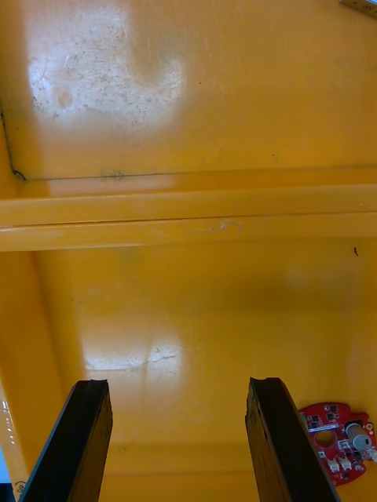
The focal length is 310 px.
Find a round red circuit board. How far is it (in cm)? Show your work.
Pixel: (338, 440)
Edges: (328, 401), (361, 474)
Size in pixels = √((361 − 328)² + (474 − 401)²) = 80 px
Physical size ≈ 8.0 cm
Depth = focal length × physical size ÷ size in pixels = 310 × 8.0 ÷ 80 = 31.0 cm
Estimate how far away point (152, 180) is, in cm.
22.7
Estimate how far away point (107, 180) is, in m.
0.23
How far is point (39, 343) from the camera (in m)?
0.26
